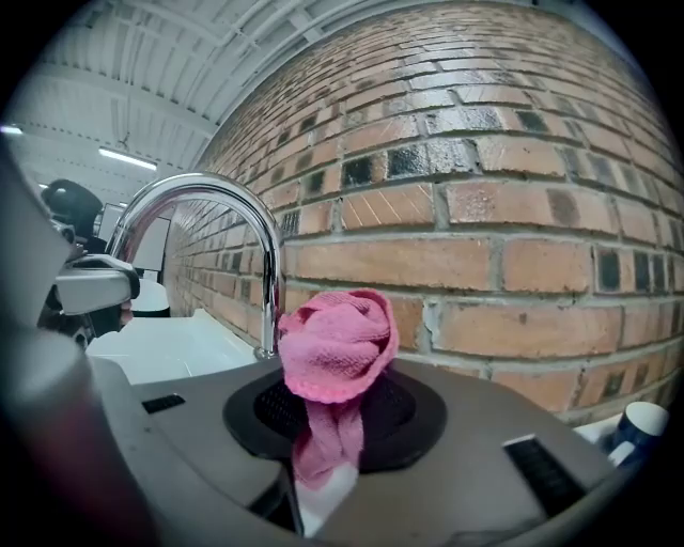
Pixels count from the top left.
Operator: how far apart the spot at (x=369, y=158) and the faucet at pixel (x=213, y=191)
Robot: 19.0 centimetres
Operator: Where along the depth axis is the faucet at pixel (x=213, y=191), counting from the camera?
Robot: 9.7 centimetres
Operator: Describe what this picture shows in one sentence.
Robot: A fisheye view from a gripper shows a bunched pink cloth held up in front of a brick wall, with a curved chrome faucet and a white surface to the left and a dark blue and white cup at the lower right.
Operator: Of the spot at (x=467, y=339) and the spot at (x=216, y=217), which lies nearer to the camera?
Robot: The spot at (x=467, y=339)
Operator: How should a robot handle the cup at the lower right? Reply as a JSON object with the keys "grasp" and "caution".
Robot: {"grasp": "hold it gently but securely around its side", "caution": "keep it upright in case it holds liquid, and avoid knocking it against the wall"}
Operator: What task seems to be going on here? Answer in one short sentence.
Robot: A gripper seems to be picking up or moving a cloth near a sink.
